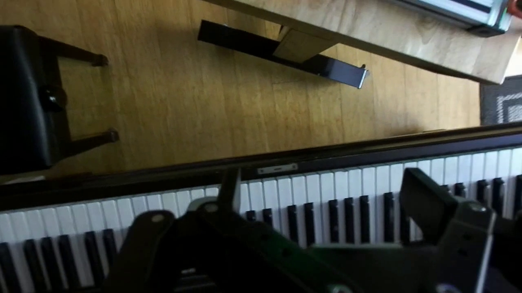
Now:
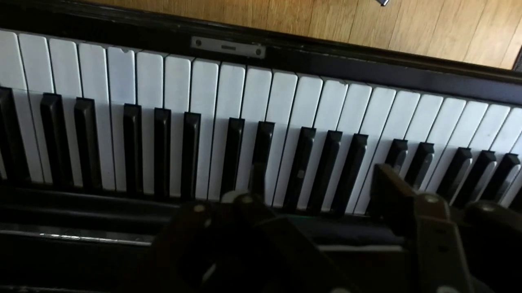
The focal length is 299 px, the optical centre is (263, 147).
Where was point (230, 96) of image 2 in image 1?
[285, 194]
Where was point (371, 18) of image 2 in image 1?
[353, 96]
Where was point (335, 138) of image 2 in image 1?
[349, 201]
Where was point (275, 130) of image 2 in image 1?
[314, 206]
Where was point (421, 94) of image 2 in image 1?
[389, 165]
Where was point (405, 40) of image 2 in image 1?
[385, 104]
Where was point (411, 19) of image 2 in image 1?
[384, 88]
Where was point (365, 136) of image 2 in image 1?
[366, 196]
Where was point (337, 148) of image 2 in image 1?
[352, 207]
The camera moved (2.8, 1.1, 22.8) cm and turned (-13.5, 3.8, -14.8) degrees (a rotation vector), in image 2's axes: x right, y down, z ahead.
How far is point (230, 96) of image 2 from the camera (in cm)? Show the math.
In image 1: (285, 194)
Lens distortion: small
Without the rotation = (285, 194) rotated by (13.5, -3.8, 14.8) degrees = (262, 125)
Parallax in x = 262 - 230 = 32 px
Pixels from centre = 262 - 263 = -1 px
Depth = (focal length · move right - pixels from centre · move ahead) / parallax = (299 · 2.8 - (-1) · 22.8) / 32 = (837.2 - (-22.8)) / 32 = 860 / 32 = 26.9 cm
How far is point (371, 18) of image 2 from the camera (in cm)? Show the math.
In image 1: (353, 96)
Lens distortion: small
Without the rotation = (353, 96) rotated by (13.5, -3.8, 14.8) degrees = (356, 46)
Parallax in y = 46 - 18 = 28 px
Pixels from centre = 46 - 147 = -101 px
Depth = (focal length · move down - pixels from centre · move ahead) / parallax = (299 · 1.1 - (-101) · 22.8) / 28 = (328.9 - (-2302.8)) / 28 = 2631.7 / 28 = 94.0 cm
